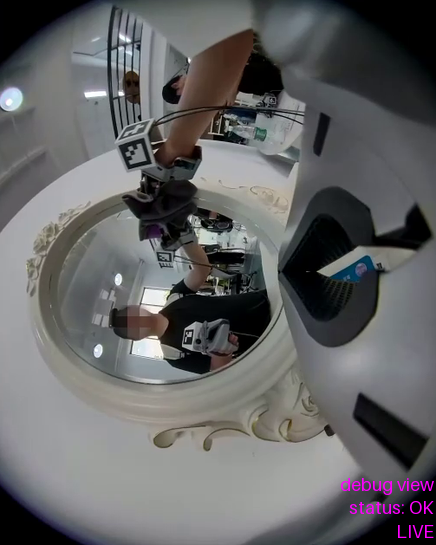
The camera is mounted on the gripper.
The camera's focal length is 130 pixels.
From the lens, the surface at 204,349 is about 35.3 cm away.
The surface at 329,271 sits 24.0 cm from the camera.
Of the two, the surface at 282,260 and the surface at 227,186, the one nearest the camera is the surface at 282,260.
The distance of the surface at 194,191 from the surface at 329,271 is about 37.2 cm.
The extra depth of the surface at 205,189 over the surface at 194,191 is 4.5 cm.
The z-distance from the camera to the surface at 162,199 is 27.2 cm.
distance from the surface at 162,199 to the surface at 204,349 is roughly 41.5 cm
